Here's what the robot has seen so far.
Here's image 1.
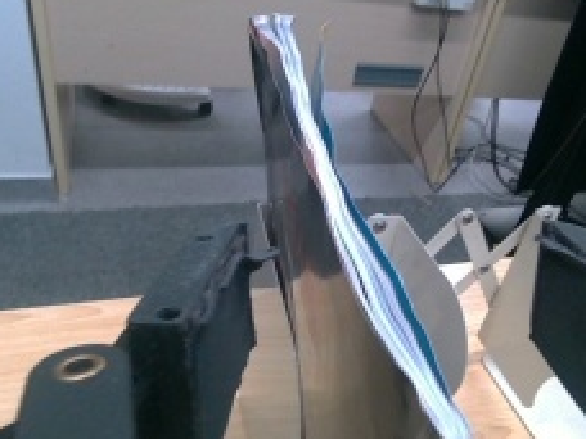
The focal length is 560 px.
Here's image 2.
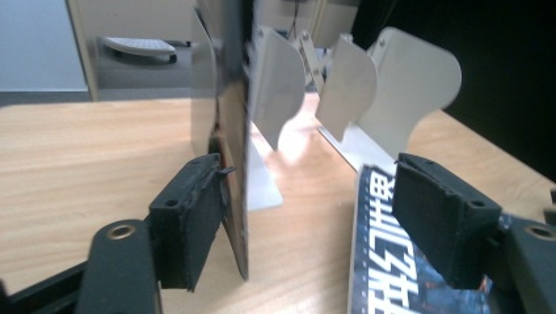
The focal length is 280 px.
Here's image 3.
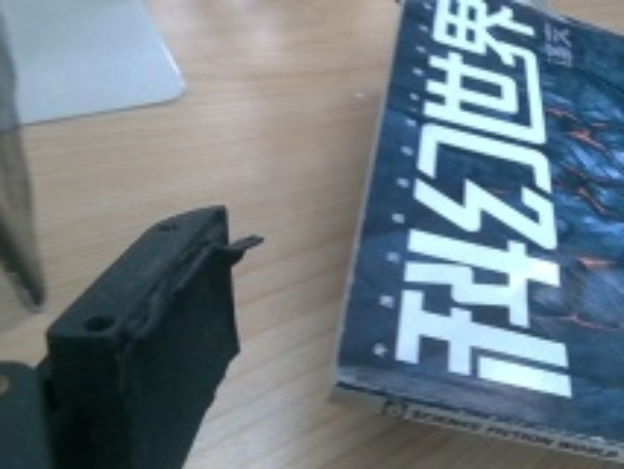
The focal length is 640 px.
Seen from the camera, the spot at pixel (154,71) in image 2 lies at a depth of 1.81 m.
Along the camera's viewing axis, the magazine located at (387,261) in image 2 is 0.24 m out.
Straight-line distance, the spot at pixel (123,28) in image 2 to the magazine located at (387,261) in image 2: 1.49 m.
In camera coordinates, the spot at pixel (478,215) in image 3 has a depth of 0.17 m.
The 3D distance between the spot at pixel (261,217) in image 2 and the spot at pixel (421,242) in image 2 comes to 0.24 m.
